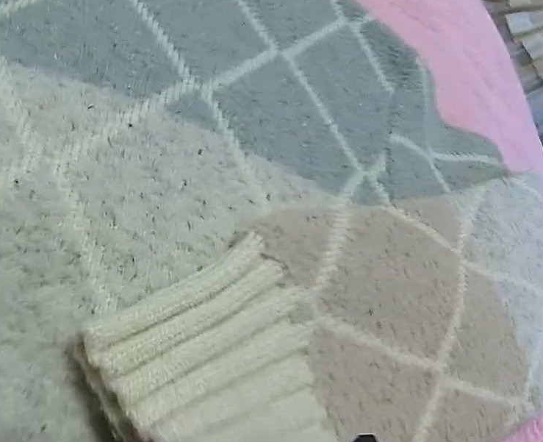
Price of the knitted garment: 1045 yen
(1) Checking: how far is the point at x=250, y=430 from my camera right now in meters?
Solution: The point at x=250, y=430 sits about 0.103 meters away.
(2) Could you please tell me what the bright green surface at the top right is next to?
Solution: It's pink, not green, and it's next to the knitted fabric.
(3) Between the ribbed cream cuff at x=208, y=378 and the point at x=81, y=68, which is nearer the lens?
Solution: the ribbed cream cuff at x=208, y=378
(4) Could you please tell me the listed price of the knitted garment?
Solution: 1045 yen
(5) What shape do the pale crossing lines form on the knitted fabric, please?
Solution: They form a lattice of roughly diamond-shaped outlines.
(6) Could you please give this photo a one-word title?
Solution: Knitwear
